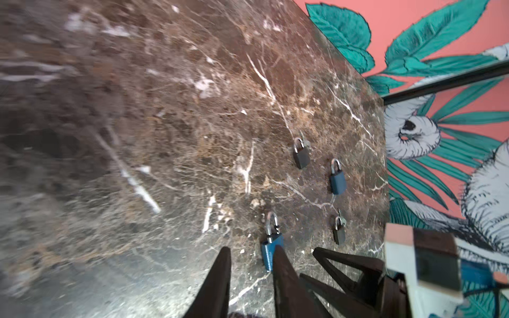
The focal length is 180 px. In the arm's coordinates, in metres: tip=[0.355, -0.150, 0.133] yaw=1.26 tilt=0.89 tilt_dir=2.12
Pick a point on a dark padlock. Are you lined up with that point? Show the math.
Dark padlock: pixel (301, 156)
Going straight down, the gripper lands at: (175, 222)
Offset right in the picture: about 0.204 m
Offset up in the picture: about 0.082 m
Picture right, in the arm's axes = (cos(yaw), sin(yaw)) = (cos(1.26), sin(1.26)) = (0.306, 0.952)
Picture up, in the arm's axes = (-sin(yaw), cos(yaw)) = (-0.952, 0.306)
Move = offset right * picture right + offset up * picture up = 0.204 * (0.306, 0.952) + 0.082 * (-0.952, 0.306) = (-0.016, 0.219) m
Goal = tip + move = (0.355, -0.150) + (-0.016, 0.219) = (0.339, 0.069) m
Distance to move = sqrt((-0.016)^2 + 0.219^2) = 0.220 m
Lined up (within 0.02 m)? 0.220 >= 0.02, so no
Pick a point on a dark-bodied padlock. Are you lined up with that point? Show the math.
Dark-bodied padlock: pixel (274, 239)
Going straight down, the gripper lands at: (175, 222)
Offset right in the picture: about 0.135 m
Offset up in the picture: about -0.035 m
Picture right, in the arm's axes = (cos(yaw), sin(yaw)) = (cos(1.26), sin(1.26)) = (0.306, 0.952)
Picture up, in the arm's axes = (-sin(yaw), cos(yaw)) = (-0.952, 0.306)
Move = offset right * picture right + offset up * picture up = 0.135 * (0.306, 0.952) + (-0.035) * (-0.952, 0.306) = (0.075, 0.118) m
Goal = tip + move = (0.355, -0.150) + (0.075, 0.118) = (0.430, -0.032) m
Distance to move = sqrt(0.075^2 + 0.118^2) = 0.140 m
Lined up (within 0.02 m)? 0.140 >= 0.02, so no
